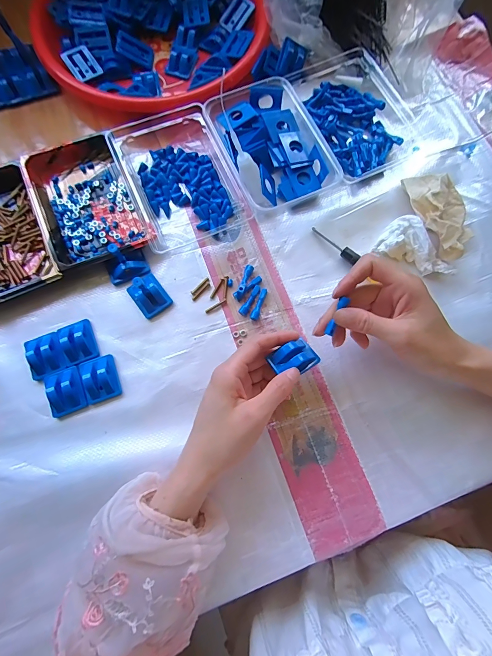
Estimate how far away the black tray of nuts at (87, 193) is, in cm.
37.7
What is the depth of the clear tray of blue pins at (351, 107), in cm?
41.8
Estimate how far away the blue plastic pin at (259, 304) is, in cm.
36.5
